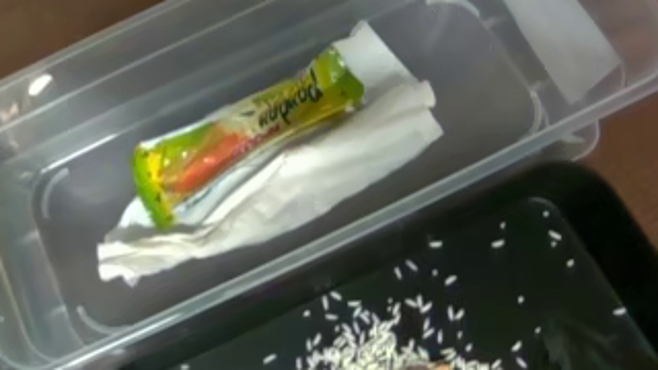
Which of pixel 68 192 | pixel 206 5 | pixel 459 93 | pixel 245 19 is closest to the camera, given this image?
pixel 206 5

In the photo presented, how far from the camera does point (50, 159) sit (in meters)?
0.365

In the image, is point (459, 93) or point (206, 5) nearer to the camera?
point (206, 5)

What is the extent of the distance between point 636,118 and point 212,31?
0.241 meters

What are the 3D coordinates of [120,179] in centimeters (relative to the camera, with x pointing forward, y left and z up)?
(37.3, 12.0, 0.2)

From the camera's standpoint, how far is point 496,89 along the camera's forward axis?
0.403m

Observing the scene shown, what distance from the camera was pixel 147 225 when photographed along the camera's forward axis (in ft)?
1.144

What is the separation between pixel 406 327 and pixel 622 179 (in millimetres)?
144

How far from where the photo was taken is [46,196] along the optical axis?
368 millimetres

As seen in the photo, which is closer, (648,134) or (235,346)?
(235,346)

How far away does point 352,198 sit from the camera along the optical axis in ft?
1.238

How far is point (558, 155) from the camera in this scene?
390 millimetres

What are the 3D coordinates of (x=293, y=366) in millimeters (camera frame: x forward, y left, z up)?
(359, 20, -94)

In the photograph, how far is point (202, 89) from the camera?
37.9cm

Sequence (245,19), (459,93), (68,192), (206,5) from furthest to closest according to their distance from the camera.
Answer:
1. (459,93)
2. (68,192)
3. (245,19)
4. (206,5)

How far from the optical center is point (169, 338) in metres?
0.341

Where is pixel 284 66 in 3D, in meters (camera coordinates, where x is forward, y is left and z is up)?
(0.393, 0.027, 0.070)

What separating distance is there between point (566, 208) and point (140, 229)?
22.6 centimetres

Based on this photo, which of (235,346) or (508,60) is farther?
(508,60)

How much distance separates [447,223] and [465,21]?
0.122m

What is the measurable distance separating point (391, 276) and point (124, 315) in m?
0.145

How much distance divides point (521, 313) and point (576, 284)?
0.033 metres

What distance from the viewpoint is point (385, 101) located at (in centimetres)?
36.7
